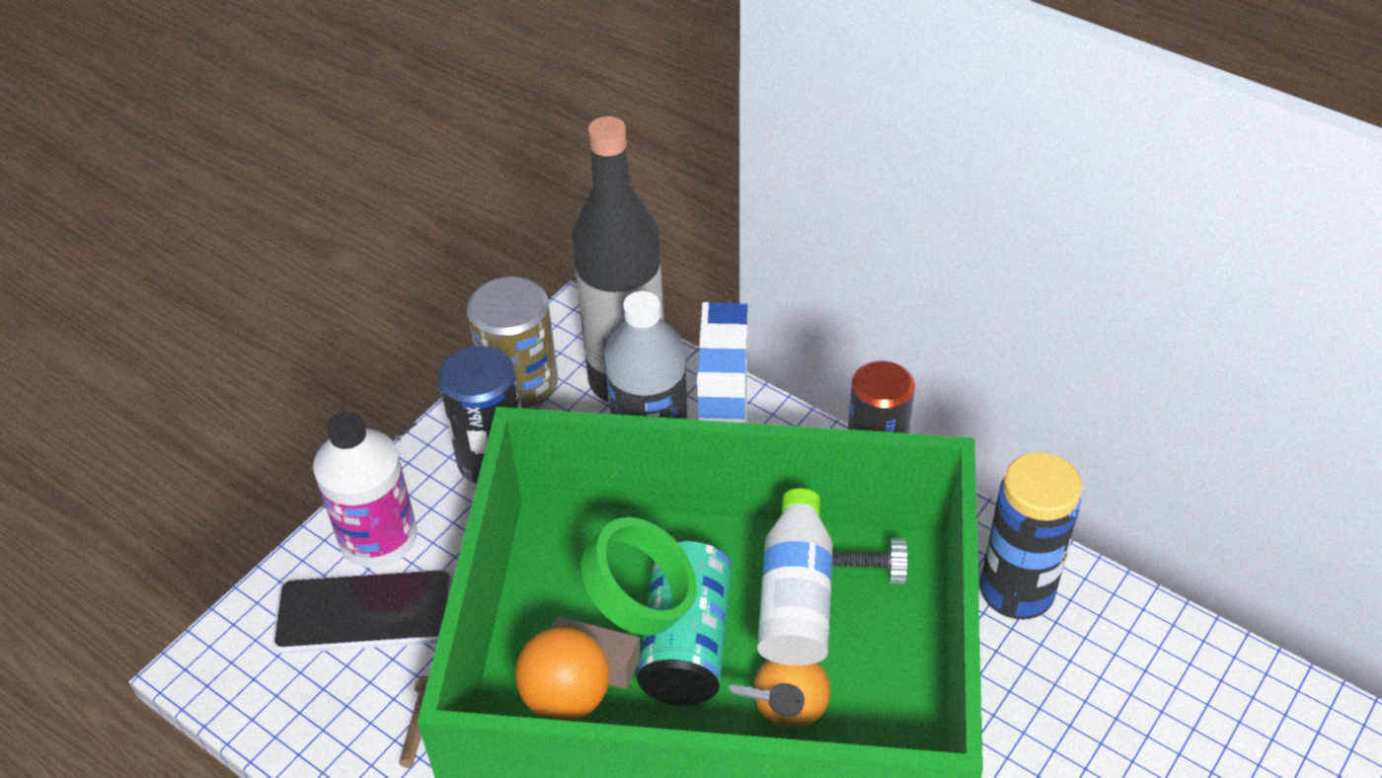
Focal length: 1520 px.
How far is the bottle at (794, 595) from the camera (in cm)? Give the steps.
Physical size: about 14.1 cm
Endpoints: (791, 665), (801, 489)
Size in the image = sqrt((801 - 791)^2 + (665 - 489)^2) = 176 px
Distance from the camera = focal length * physical size / size in the image = 1520 * 14.1 / 176 = 121.8 cm
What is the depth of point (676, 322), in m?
2.666
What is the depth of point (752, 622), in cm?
127.4
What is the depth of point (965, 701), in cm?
108.8
